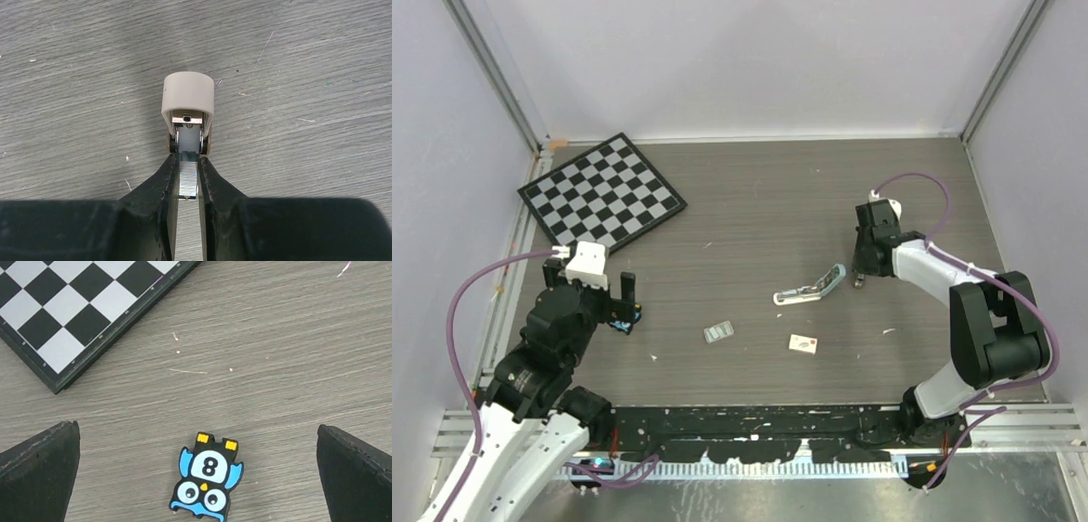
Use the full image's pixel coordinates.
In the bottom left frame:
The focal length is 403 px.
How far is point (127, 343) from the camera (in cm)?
40.5
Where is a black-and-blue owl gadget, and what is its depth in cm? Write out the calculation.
Pixel: (208, 478)
Edges: (197, 516), (217, 441)
Apparent size = sqrt((217 - 197)^2 + (516 - 441)^2) = 78 px
Actual size: about 6.3 cm
Distance = focal length * actual size / apparent size = 403 * 6.3 / 78 = 32.6 cm
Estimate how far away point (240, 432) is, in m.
0.36
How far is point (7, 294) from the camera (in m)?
0.42
